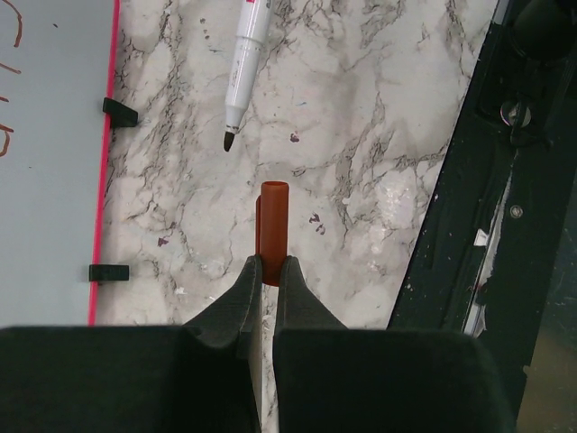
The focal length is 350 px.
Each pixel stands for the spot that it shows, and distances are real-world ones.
- spatial distance the point at (41, 85) to the point at (545, 50): 427 millimeters
- the point at (536, 262) z distance from camera: 319 millimeters
- the point at (206, 70) depth from viewpoint: 343 millimeters
- camera depth of the point at (315, 180): 327 millimeters
- distance camera to the point at (64, 260): 256 millimeters
- farther object (the point at (201, 327) | the point at (545, 50)): the point at (545, 50)
- the point at (41, 85) depth: 255 millimeters
